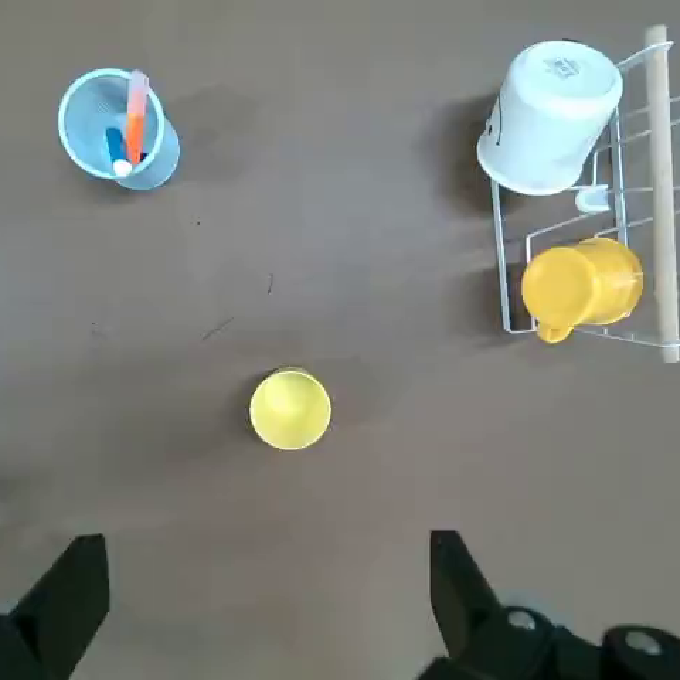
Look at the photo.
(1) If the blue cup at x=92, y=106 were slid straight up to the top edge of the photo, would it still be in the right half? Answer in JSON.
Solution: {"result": "no"}
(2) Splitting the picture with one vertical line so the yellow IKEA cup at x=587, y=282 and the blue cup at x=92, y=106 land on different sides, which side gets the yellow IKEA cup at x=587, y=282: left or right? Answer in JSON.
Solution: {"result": "right"}
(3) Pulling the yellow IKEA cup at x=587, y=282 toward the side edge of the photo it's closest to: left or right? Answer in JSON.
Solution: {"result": "right"}
